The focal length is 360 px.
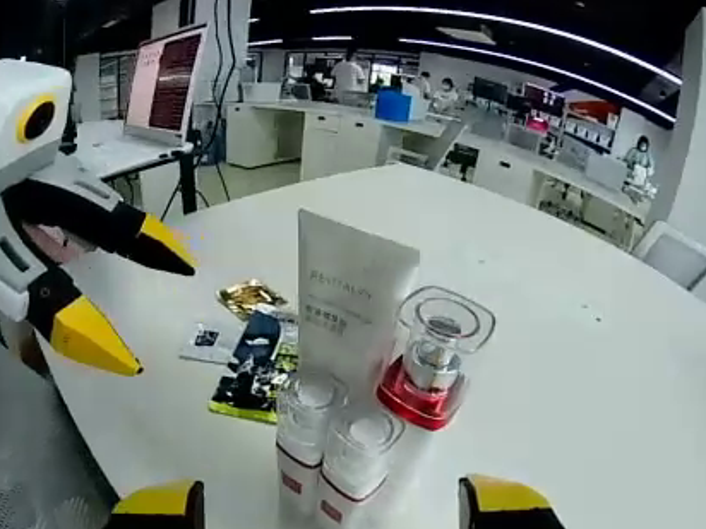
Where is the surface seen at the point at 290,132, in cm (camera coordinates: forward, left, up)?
(366.3, 64.4, 143.2)

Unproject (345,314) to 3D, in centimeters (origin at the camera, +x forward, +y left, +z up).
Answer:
(16.2, 0.3, -2.2)

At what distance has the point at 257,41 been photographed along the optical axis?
503.4cm

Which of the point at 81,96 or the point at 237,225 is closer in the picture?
the point at 237,225

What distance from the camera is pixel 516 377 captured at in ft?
1.143

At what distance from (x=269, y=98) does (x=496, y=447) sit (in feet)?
12.402

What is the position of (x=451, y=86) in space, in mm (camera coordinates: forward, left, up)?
(4943, -1509, 2781)

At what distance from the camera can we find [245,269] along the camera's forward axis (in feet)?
1.565

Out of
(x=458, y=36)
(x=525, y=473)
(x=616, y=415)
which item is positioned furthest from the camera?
(x=458, y=36)

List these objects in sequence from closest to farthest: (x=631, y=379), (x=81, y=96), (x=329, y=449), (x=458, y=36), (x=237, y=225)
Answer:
(x=329, y=449) → (x=631, y=379) → (x=237, y=225) → (x=81, y=96) → (x=458, y=36)

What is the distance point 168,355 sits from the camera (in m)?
0.315

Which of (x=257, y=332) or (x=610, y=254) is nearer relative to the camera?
(x=257, y=332)

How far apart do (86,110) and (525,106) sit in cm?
598.6

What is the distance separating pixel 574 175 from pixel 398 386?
289.0 cm

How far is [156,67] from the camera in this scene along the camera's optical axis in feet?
1.979

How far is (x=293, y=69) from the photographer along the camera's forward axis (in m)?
5.118

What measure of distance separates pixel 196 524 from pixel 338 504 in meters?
0.104

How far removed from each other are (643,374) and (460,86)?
574.5 cm

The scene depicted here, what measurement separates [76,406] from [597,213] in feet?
15.430

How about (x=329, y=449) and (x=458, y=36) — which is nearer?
(x=329, y=449)

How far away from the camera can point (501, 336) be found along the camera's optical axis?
410 millimetres

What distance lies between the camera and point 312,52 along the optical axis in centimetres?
518.8

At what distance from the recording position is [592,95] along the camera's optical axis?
4.130m
